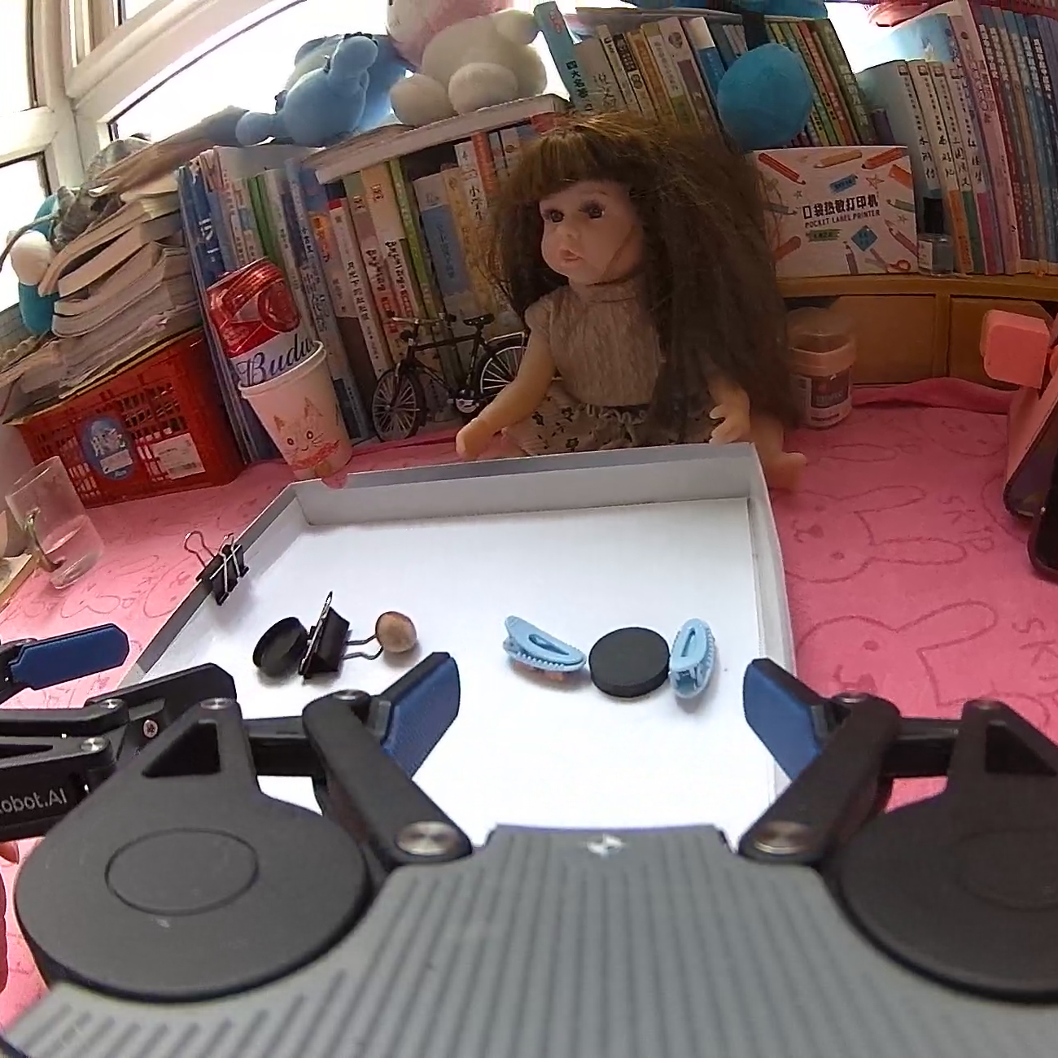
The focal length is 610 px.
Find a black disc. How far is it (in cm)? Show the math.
Pixel: (630, 659)
Edges: (588, 663), (668, 663)
Apparent size = 668 - 588 = 80 px
Actual size: about 3.2 cm
Distance from the camera = focal length * actual size / apparent size = 610 * 3.2 / 80 = 24.4 cm
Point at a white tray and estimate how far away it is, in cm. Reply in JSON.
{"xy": [657, 538], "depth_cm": 31.1}
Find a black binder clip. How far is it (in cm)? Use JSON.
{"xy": [223, 567], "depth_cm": 29.6}
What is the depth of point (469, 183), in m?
0.41
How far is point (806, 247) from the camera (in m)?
0.38
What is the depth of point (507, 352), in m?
0.46
